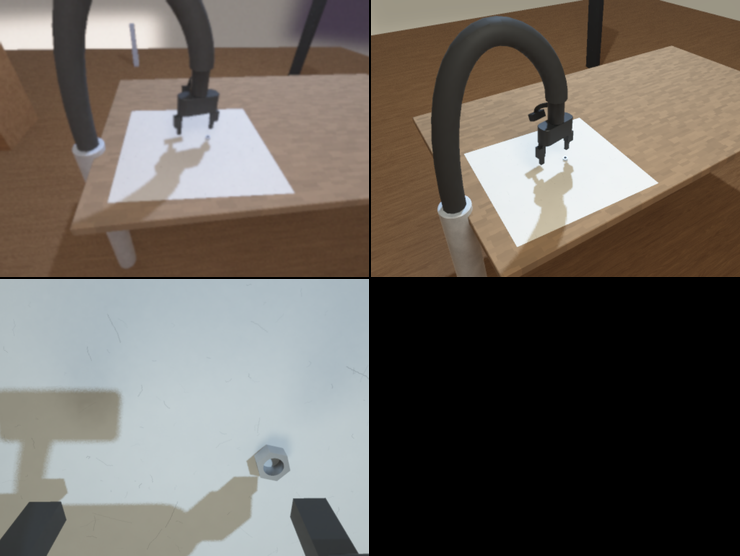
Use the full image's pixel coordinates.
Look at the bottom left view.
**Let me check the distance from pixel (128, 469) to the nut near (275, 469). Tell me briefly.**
Best guess: 82 mm.

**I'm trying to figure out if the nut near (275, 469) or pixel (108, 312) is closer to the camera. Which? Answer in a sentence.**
Pixel (108, 312) is closer.

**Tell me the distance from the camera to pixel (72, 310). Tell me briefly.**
Around 129 mm.

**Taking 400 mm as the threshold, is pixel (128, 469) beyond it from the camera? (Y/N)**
N.

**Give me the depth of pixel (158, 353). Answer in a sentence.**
I'd say 134 mm.

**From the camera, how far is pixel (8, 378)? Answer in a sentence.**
Pixel (8, 378) sits about 144 mm away.

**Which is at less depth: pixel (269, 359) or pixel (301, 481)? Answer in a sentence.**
The closer one is pixel (269, 359).

